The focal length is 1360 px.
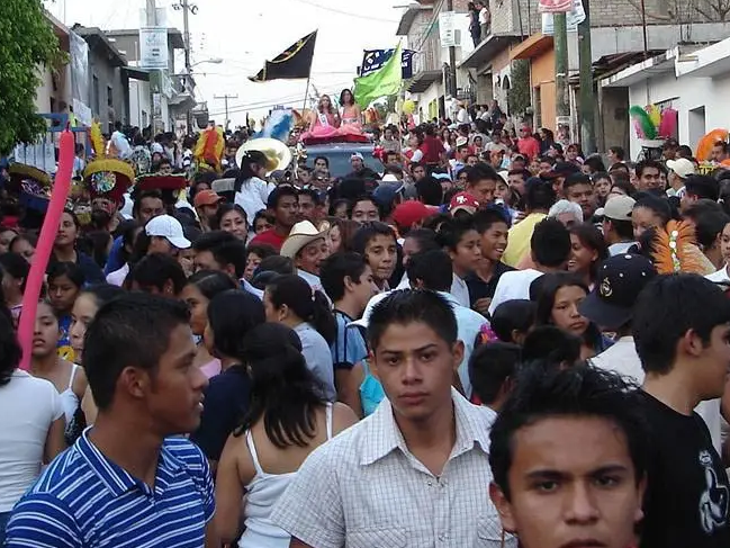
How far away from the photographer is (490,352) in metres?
5.55

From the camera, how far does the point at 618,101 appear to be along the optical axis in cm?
3190

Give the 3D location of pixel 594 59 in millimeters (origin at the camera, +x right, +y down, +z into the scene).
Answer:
(6229, -5831, 36677)

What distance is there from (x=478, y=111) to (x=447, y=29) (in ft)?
13.5

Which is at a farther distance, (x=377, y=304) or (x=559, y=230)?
(x=559, y=230)

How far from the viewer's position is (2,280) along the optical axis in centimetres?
866

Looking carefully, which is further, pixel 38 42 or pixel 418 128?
pixel 418 128

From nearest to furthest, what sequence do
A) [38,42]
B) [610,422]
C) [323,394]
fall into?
[610,422]
[323,394]
[38,42]

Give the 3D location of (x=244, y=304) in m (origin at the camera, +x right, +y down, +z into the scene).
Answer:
(-0.49, 0.12, 5.60)

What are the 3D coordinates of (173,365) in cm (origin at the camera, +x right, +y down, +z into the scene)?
(-48, 23, 342)

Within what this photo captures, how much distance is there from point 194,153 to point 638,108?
28.5ft

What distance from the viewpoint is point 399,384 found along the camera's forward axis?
3519 millimetres

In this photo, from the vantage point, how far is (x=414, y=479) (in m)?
3.42

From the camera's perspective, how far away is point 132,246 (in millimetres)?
10840

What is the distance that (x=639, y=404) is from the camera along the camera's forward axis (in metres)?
2.77

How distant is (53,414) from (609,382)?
335cm

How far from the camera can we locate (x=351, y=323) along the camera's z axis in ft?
22.1

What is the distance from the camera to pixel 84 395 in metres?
6.14

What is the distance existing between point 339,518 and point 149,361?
0.61m

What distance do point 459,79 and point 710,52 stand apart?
39663mm

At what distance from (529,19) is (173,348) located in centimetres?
4278

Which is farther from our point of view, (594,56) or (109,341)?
(594,56)

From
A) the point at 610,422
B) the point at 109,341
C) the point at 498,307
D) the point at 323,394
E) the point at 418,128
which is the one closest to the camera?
the point at 610,422
